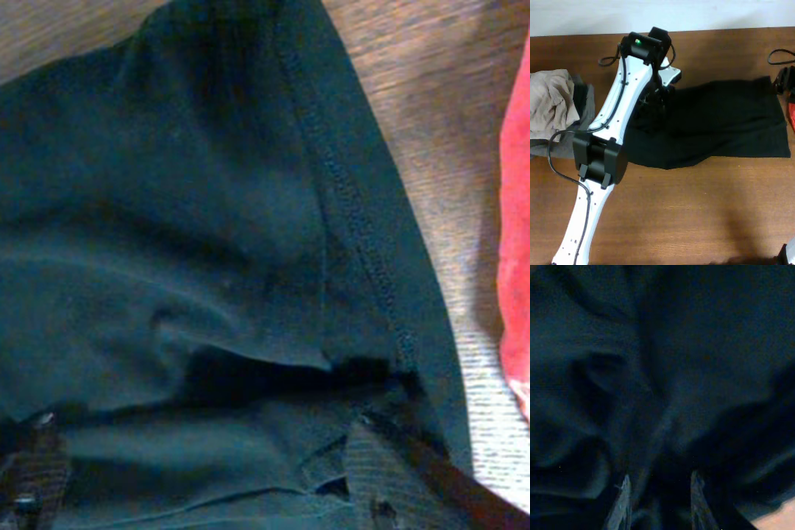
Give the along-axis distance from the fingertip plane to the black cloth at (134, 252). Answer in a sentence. That'd be 0.107 m.
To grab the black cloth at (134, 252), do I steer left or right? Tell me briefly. Left, no doubt.
